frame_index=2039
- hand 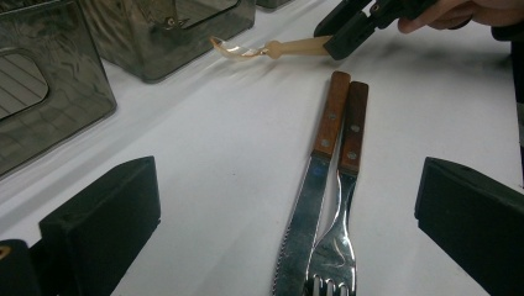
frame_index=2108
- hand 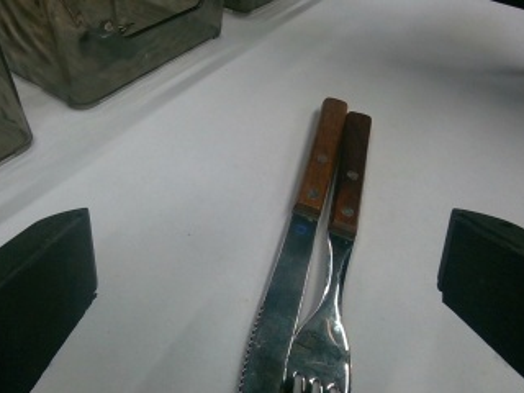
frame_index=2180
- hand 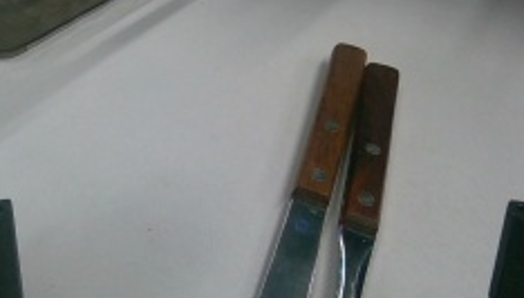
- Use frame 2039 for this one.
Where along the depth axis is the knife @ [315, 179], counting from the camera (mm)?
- Looks like 162 millimetres.
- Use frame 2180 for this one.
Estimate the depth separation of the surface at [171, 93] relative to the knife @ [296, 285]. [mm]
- My estimate is 59 millimetres.
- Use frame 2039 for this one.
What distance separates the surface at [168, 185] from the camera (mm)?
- The surface at [168, 185] sits about 156 millimetres away.
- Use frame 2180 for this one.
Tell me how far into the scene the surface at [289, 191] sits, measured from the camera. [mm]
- Roughly 184 millimetres from the viewpoint.
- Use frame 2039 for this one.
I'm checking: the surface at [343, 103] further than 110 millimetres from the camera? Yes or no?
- Yes
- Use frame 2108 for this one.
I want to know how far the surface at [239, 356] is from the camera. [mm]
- Approximately 131 millimetres.
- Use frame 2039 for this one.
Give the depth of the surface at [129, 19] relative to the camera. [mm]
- The surface at [129, 19] sits about 175 millimetres away.
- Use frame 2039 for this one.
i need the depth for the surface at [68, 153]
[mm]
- About 163 millimetres.
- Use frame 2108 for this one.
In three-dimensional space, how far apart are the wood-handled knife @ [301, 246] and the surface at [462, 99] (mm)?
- 214 millimetres or so.
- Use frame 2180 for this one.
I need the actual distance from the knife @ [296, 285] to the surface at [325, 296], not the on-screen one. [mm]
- My estimate is 11 millimetres.
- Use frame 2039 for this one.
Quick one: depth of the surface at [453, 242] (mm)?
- Looks like 71 millimetres.
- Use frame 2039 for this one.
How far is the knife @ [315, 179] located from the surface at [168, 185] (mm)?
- Estimated: 87 millimetres.
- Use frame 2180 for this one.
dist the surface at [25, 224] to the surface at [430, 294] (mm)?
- approx 135 millimetres
